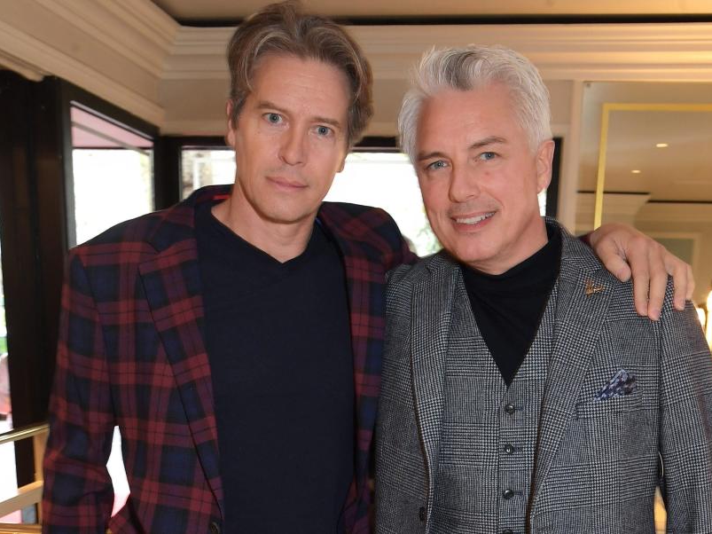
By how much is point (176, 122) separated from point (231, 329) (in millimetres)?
2997

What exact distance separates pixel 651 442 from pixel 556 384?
23cm

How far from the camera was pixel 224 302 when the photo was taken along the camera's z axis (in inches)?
48.9

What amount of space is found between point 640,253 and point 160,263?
1.03 meters

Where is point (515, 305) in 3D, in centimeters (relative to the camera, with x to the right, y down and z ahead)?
(36, 9, 117)

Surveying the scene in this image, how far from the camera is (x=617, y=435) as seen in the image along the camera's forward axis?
1.01 meters

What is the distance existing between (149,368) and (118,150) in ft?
9.11

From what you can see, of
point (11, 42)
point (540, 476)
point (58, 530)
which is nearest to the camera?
point (540, 476)

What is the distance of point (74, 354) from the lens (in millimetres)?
1164

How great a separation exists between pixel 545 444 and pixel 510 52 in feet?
2.68

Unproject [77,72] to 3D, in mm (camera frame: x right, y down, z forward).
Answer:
(-1437, -1007, 2825)

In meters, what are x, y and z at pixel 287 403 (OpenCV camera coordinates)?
(-0.16, 0.31, 1.23)

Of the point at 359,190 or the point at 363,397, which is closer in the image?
the point at 363,397

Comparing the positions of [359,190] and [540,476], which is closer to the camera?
[540,476]

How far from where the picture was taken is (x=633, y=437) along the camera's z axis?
3.34 ft

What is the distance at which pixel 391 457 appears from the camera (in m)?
1.20

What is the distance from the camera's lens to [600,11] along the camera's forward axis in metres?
3.20

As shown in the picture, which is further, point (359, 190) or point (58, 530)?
point (359, 190)

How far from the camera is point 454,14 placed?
3.32 m

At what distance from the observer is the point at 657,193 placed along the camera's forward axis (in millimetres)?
3484

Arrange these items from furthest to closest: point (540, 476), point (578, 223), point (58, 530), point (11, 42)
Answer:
1. point (578, 223)
2. point (11, 42)
3. point (58, 530)
4. point (540, 476)

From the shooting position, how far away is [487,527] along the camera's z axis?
3.48ft

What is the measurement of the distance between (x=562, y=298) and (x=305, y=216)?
61cm
